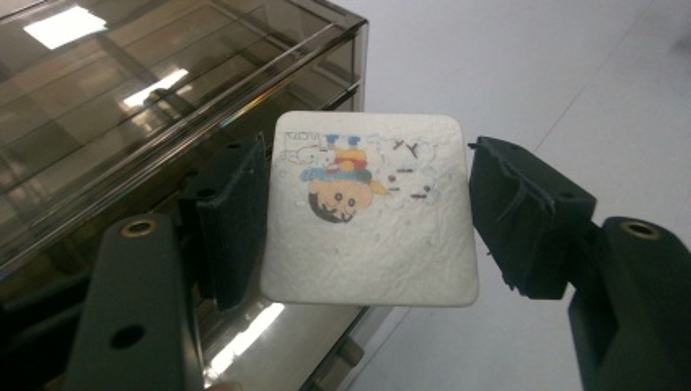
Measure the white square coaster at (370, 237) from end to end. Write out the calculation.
Real size ≈ 5.1 cm
Endpoints: (269, 206), (470, 212)
Apparent size = √((470 − 269)² + (212 − 206)²) = 201 px
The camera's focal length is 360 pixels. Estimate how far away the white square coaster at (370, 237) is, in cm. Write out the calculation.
Depth = focal length × real size ÷ apparent size = 360 × 5.1 ÷ 201 = 9.1 cm
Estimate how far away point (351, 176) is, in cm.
9.2
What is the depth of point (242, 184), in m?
0.08
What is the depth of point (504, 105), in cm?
27.4
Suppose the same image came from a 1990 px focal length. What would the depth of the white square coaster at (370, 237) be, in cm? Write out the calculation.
Depth = focal length × real size ÷ apparent size = 1990 × 5.1 ÷ 201 = 50.5 cm
